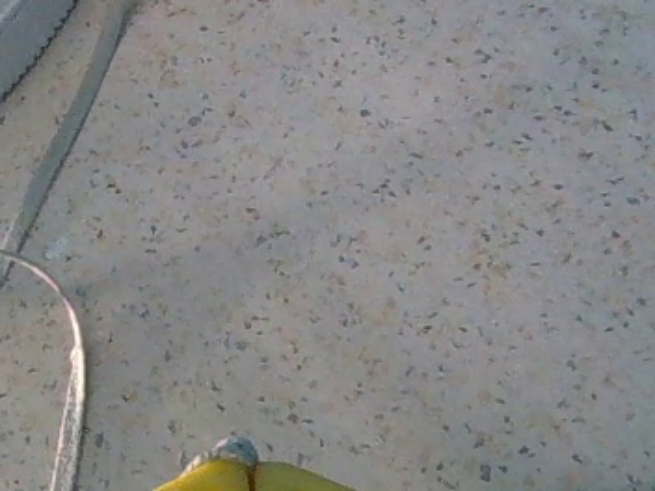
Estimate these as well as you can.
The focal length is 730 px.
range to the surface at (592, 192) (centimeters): 23
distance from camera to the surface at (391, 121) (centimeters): 25
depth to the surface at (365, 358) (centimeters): 23
